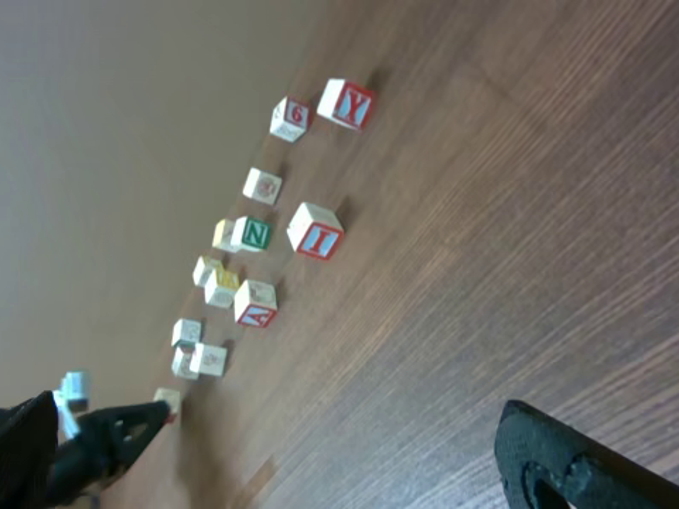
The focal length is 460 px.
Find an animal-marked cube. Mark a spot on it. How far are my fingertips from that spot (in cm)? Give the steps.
Where the fingertips would meet: pixel (276, 422), depth ≈ 9.5 cm
Animal-marked cube: pixel (314, 228), depth ≈ 33.6 cm
Forward = object depth - fingertip depth = 33.6 - 9.5 = 24.1 cm
Right of the fingertips ≈ 2.8 cm
Down from the fingertips ≈ -5.3 cm
Distance = √(forward² + right² + down²) = √(24.1² + 2.8² + (-5.3)²) = 24.8 cm
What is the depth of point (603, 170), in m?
0.178
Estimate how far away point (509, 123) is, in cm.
22.8
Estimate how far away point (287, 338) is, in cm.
38.0
